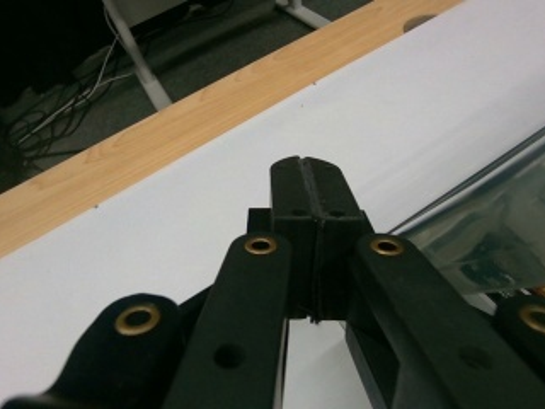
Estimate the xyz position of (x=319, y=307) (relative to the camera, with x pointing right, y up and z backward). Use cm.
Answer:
(1.1, -2.5, -9.0)

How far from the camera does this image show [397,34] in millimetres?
372

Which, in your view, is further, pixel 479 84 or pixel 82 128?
pixel 82 128

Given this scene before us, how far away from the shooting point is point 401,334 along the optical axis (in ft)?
0.192

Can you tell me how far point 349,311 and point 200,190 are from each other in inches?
7.74

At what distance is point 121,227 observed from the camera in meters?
0.259

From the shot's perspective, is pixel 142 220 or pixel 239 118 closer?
pixel 142 220

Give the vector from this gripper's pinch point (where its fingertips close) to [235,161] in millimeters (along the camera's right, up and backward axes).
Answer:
(-39, 39, -164)

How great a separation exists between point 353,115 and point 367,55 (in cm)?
8.0

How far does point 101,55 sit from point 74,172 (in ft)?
5.782

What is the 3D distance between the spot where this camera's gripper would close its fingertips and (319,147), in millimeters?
166

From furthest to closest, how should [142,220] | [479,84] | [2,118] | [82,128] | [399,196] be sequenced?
[2,118]
[82,128]
[479,84]
[142,220]
[399,196]

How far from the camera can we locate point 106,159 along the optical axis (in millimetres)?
339

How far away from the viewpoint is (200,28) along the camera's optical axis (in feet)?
6.043

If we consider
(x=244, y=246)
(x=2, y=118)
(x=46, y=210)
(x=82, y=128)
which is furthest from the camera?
(x=2, y=118)

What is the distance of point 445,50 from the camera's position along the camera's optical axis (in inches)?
12.25

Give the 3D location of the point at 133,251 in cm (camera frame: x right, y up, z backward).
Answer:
(-9.2, -3.1, -24.5)

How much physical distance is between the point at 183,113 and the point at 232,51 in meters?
1.423

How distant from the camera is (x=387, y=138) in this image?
262 millimetres

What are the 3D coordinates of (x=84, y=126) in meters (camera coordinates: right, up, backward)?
(-0.776, 0.320, -1.521)

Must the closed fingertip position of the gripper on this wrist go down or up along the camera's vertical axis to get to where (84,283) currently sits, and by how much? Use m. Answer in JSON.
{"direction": "down", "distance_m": 0.044}

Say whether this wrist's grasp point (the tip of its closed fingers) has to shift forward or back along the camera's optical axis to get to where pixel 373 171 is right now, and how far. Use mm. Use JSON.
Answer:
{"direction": "forward", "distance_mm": 134}

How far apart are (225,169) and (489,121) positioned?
0.624ft

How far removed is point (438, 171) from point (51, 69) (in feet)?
6.420

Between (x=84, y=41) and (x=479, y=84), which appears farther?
(x=84, y=41)

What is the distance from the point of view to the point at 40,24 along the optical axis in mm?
1587

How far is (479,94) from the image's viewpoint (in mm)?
273
